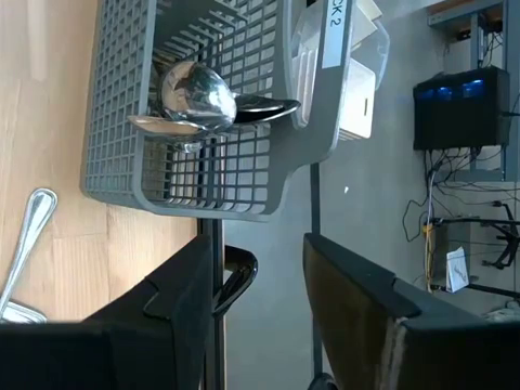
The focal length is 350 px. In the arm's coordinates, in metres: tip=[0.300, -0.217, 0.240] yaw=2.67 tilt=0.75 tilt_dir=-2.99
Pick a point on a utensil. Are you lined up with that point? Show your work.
Utensil: at (41, 206)
Going straight down, the gripper lands at: (63, 227)
Gap right in the picture ≈ -0.018 m
Gap up in the picture ≈ 0.017 m
Picture right, in the arm's axes = (cos(yaw), sin(yaw)) = (cos(2.67), sin(2.67)) = (-0.891, 0.454)
Picture up, in the arm's axes = (-sin(yaw), cos(yaw)) = (-0.454, -0.891)
Move = gap right * picture right + gap up * picture up = -0.018 * (-0.891, 0.454) + 0.017 * (-0.454, -0.891) = (0.008, -0.023) m
Goal = tip + move = (0.300, -0.217) + (0.008, -0.023) = (0.308, -0.240) m
Length of the move = sqrt(0.008^2 + (-0.023)^2) = 0.024 m
Lined up (within 0.02 m)? 0.024 >= 0.02, so no
